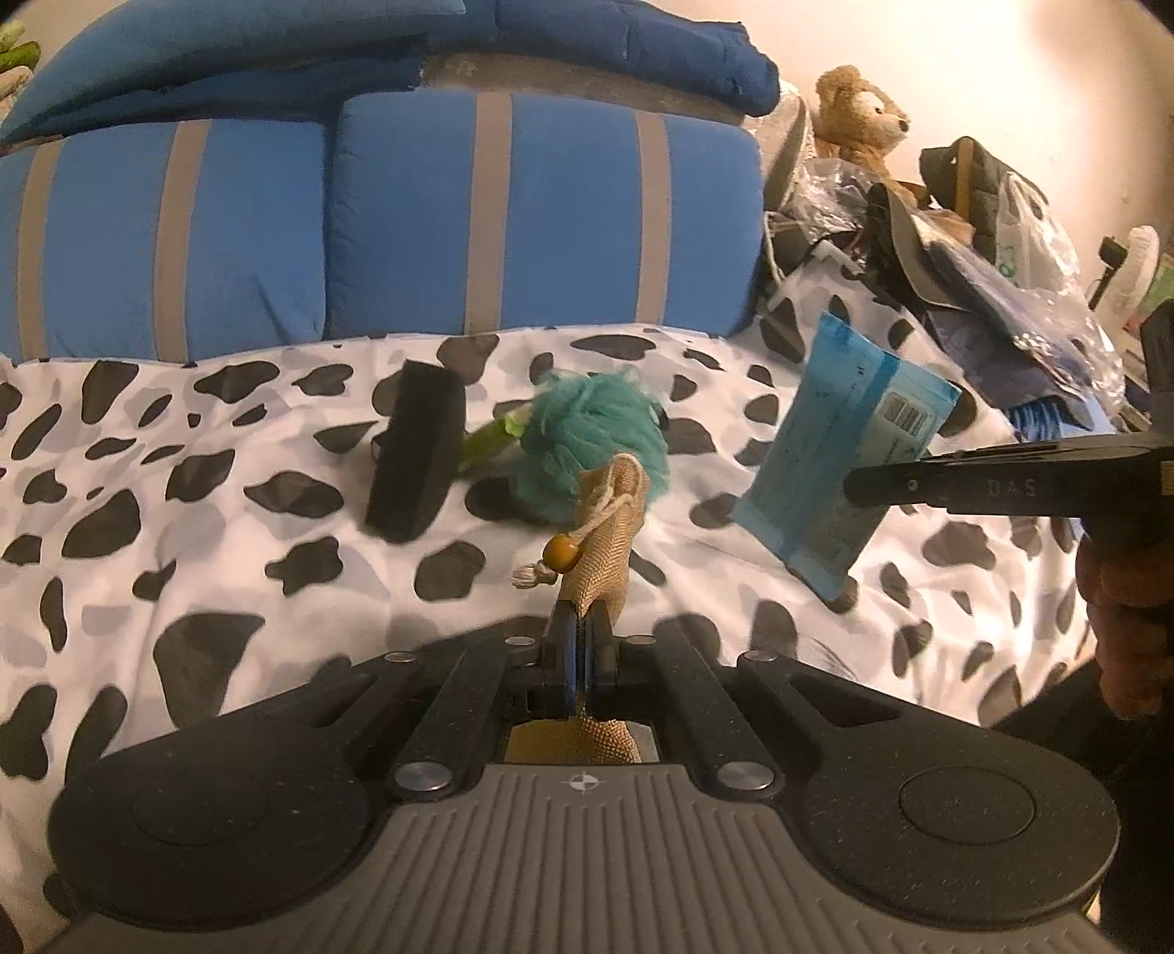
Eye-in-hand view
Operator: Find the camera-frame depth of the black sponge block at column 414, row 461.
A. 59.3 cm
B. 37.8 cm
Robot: B
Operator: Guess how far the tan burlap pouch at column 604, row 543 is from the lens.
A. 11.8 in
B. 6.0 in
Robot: B
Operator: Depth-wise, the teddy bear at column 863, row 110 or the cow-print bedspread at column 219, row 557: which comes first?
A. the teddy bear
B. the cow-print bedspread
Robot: B
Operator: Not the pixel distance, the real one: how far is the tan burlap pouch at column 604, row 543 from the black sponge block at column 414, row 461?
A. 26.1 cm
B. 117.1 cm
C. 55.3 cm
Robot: A
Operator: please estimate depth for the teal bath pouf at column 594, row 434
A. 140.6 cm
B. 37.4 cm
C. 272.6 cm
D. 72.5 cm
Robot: B
